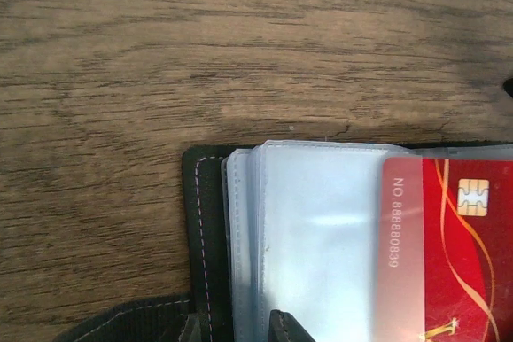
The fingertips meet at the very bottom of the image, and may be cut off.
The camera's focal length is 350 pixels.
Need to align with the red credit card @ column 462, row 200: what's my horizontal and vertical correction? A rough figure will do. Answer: 7 cm right and 3 cm up should do it.
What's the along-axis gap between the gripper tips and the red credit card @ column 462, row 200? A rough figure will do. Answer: The red credit card @ column 462, row 200 is 2 cm ahead.
